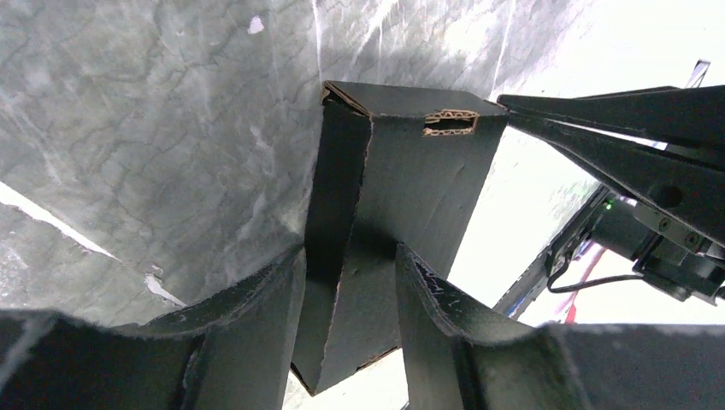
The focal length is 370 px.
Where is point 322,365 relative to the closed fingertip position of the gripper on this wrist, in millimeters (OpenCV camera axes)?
(-10, 47, 2)

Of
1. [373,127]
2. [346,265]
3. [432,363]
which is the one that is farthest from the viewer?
[346,265]

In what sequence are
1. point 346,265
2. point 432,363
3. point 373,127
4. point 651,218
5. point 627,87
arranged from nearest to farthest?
1. point 432,363
2. point 373,127
3. point 346,265
4. point 651,218
5. point 627,87

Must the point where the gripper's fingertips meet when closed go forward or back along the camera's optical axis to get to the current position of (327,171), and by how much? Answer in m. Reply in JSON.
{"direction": "back", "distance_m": 0.021}

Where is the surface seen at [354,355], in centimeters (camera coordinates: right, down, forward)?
(-0.3, 6.7, 16.5)

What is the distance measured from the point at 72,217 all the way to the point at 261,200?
52 millimetres

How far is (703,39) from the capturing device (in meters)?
0.439

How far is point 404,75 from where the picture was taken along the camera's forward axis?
143 mm

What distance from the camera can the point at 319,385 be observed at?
6.17 inches

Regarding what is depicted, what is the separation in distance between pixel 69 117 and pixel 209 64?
0.034 metres

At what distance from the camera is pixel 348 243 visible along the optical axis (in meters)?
0.127

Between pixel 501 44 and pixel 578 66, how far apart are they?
0.104 meters

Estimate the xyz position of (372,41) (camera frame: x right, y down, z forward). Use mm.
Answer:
(4, -56, 125)

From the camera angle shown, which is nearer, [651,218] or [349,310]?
[349,310]

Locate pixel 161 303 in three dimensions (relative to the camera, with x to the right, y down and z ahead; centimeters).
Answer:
(-6.6, 3.2, 12.1)

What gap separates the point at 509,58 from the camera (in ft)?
0.605

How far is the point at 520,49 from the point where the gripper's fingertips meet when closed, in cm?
13.6

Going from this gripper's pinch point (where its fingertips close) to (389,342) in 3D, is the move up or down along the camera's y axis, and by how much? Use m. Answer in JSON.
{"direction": "down", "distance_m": 0.049}

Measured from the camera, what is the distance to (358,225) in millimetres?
126

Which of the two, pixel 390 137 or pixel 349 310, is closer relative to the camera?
pixel 390 137

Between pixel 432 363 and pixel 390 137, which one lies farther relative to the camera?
pixel 390 137

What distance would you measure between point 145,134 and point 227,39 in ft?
0.105

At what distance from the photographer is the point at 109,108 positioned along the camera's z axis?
85 mm

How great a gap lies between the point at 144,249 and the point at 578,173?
1.257 ft

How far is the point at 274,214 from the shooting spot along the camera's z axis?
134 mm

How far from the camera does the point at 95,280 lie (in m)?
0.102

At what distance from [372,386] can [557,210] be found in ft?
0.843
